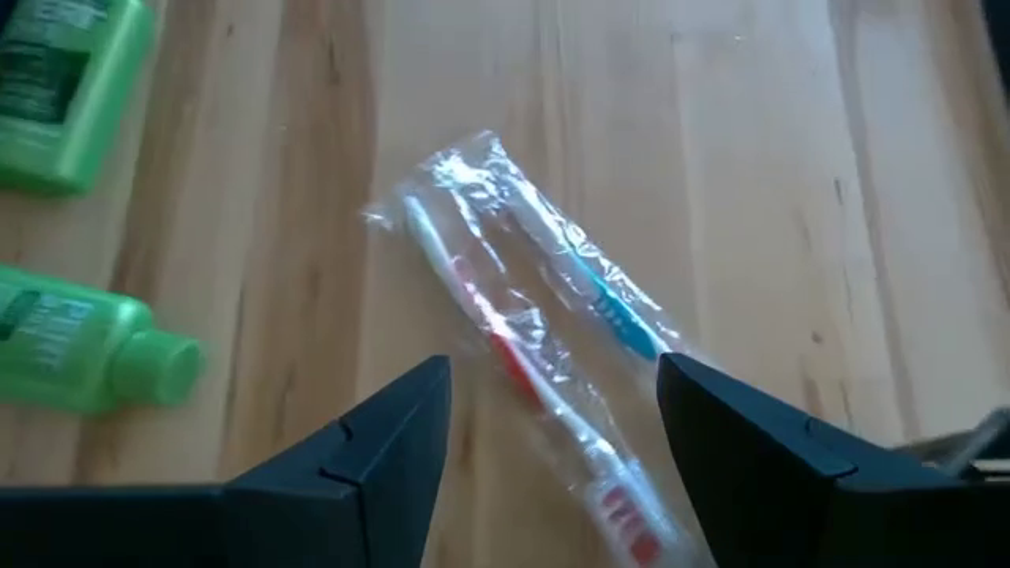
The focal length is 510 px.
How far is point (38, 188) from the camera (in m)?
0.174
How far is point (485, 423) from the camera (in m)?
0.186
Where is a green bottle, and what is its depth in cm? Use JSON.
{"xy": [89, 360], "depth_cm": 15.1}
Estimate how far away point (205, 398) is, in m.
0.174
